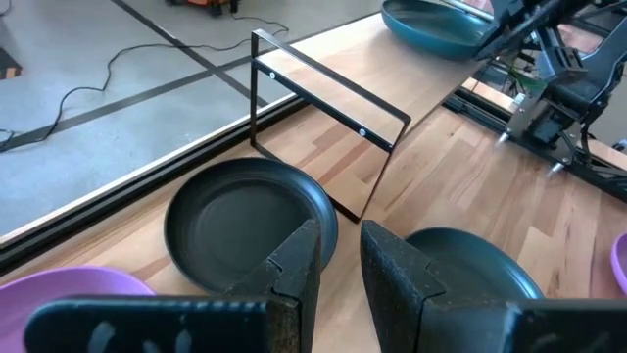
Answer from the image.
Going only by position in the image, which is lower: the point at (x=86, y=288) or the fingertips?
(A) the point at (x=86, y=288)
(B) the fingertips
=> (A)
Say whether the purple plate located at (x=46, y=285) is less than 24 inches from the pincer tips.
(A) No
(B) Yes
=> (B)
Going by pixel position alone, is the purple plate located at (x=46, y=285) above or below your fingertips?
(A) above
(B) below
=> (B)
